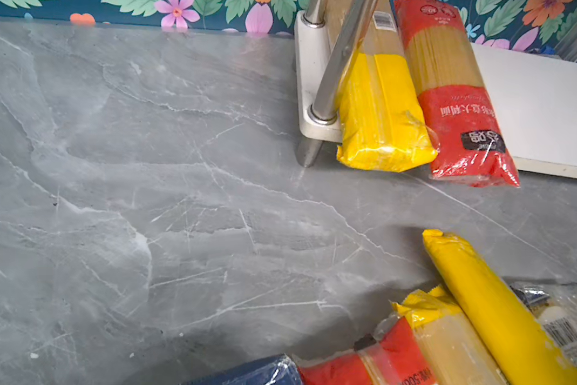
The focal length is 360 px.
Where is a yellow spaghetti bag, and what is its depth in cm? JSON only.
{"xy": [387, 143], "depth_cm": 31.6}
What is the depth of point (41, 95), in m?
0.404
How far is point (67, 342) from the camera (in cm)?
27.8
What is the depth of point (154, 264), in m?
0.322
